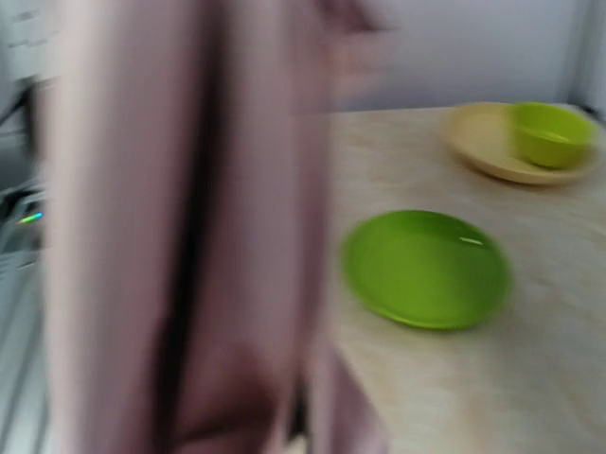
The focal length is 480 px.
[request] camera to the spot at pixel column 590, row 422 longer than camera to the green bowl at column 553, row 131?
A. Yes B. No
[reply] B
[request] Estimate depth: the spot at pixel column 349, row 336.
A. 65.7 centimeters B. 37.7 centimeters
[reply] B
[request] I'd like the distance from the camera to the tan plate at column 478, row 141.
A. 62.1 centimeters B. 107.4 centimeters C. 185.6 centimeters D. 35.9 centimeters
[reply] A
[request] For this image, is the spot at pixel column 470, row 369 less than 65 centimeters away from the camera?
A. Yes B. No
[reply] A
[request] Could you check if the spot at pixel column 371, row 113 is closer to the camera than 120 centimeters?
A. No B. Yes
[reply] B
